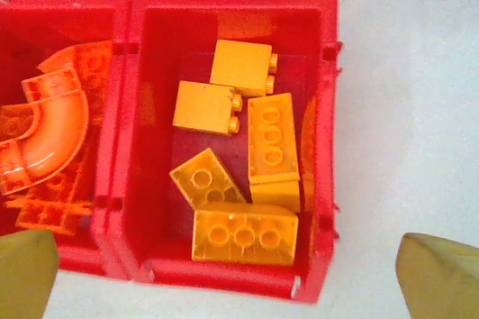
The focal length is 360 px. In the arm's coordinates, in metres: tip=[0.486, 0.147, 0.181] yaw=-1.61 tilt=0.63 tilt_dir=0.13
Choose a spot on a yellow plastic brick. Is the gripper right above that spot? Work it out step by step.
Yellow plastic brick: pixel (234, 232)
Where the gripper would land: (252, 207)
Error right in the image ≈ -0.010 m
Error up in the image ≈ -0.015 m
Image right, in the arm's axes = (cos(yaw), sin(yaw)) = (cos(-1.61), sin(-1.61)) = (-0.039, -0.999)
Image up, in the arm's axes = (-sin(yaw), cos(yaw)) = (0.999, -0.039)
Move = error right · image right + error up · image up = -0.010 · (-0.039, -0.999) + (-0.015) · (0.999, -0.039) = (-0.015, 0.011) m
New position = tip + move = (0.486, 0.147) + (-0.015, 0.011) = (0.471, 0.158) m
Distance to move = √((-0.015)² + 0.011²) = 0.019 m
Lined up (within 0.02 m)? 0.019 < 0.02, so yes
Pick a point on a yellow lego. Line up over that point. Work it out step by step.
Yellow lego: pixel (244, 66)
Where the gripper would land: (252, 207)
Error right in the image ≈ -0.005 m
Error up in the image ≈ 0.093 m
Image right, in the arm's axes = (cos(yaw), sin(yaw)) = (cos(-1.61), sin(-1.61)) = (-0.039, -0.999)
Image up, in the arm's axes = (-sin(yaw), cos(yaw)) = (0.999, -0.039)
Move = error right · image right + error up · image up = -0.005 · (-0.039, -0.999) + 0.093 · (0.999, -0.039) = (0.093, 0.001) m
New position = tip + move = (0.486, 0.147) + (0.093, 0.001) = (0.579, 0.148) m
Distance to move = √(0.093² + 0.001²) = 0.093 m
Lined up before moving (within 0.02 m)? 0.093 ≥ 0.02, so no
